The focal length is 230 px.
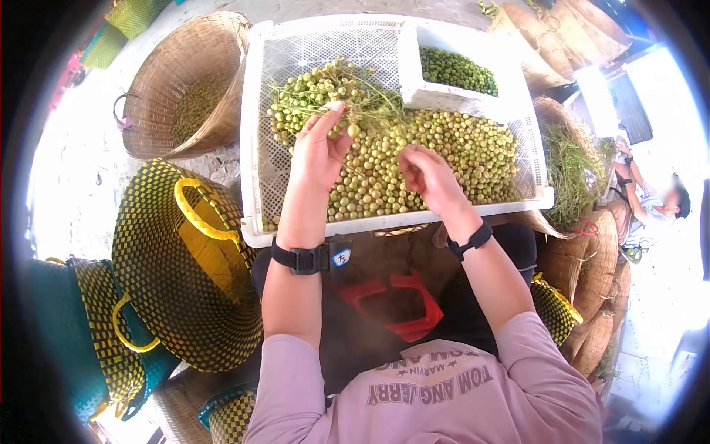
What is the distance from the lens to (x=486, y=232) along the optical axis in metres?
0.318

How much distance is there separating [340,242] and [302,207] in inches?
2.78

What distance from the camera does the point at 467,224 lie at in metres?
0.320

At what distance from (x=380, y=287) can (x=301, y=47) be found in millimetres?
825

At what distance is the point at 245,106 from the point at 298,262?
15.18 inches

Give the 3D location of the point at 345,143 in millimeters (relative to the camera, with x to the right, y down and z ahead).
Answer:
(-40, -124, 305)

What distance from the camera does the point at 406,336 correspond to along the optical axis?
19.91 inches

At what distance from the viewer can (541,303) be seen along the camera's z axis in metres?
0.962

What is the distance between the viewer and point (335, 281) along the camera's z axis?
97.6cm

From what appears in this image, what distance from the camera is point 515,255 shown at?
468 millimetres

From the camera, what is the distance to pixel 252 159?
16.40 inches

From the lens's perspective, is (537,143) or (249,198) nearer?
(249,198)

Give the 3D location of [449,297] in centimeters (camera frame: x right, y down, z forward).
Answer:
(34.9, 30.5, 96.9)

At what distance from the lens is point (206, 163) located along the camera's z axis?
83.7cm

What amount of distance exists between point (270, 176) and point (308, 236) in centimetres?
24.3

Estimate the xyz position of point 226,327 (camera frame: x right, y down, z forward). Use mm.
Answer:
(-586, 387, 711)

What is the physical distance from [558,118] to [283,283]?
1330 millimetres

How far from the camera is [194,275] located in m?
0.777

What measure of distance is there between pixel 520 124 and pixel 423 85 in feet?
1.298
